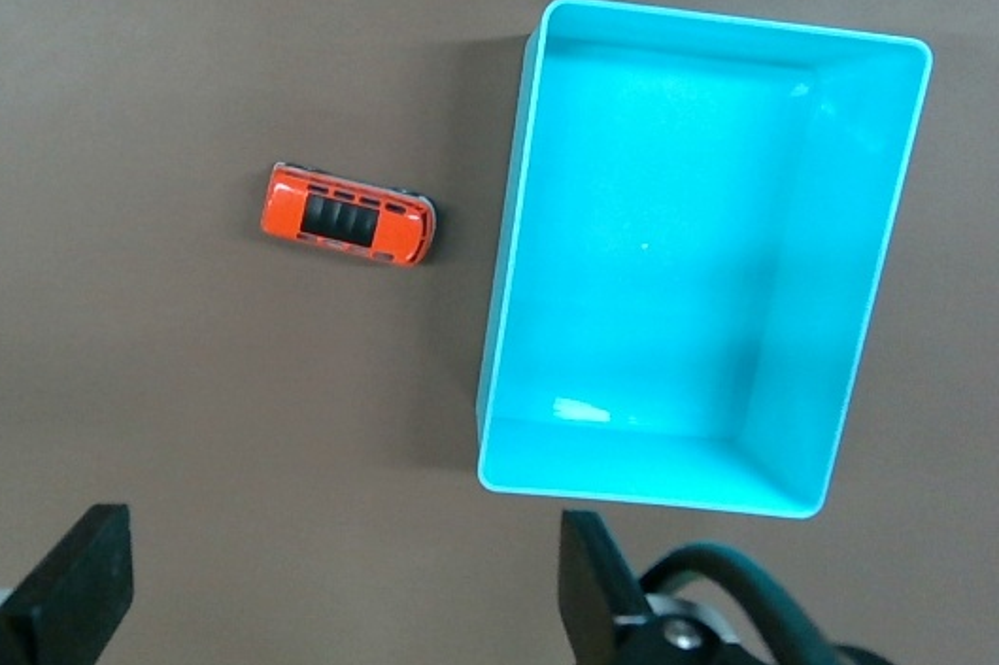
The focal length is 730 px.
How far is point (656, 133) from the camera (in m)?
0.541
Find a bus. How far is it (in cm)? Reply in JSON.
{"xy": [346, 216], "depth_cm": 50.2}
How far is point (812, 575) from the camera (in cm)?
61.7
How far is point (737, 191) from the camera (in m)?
0.549
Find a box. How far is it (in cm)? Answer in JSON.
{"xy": [678, 257], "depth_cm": 55.9}
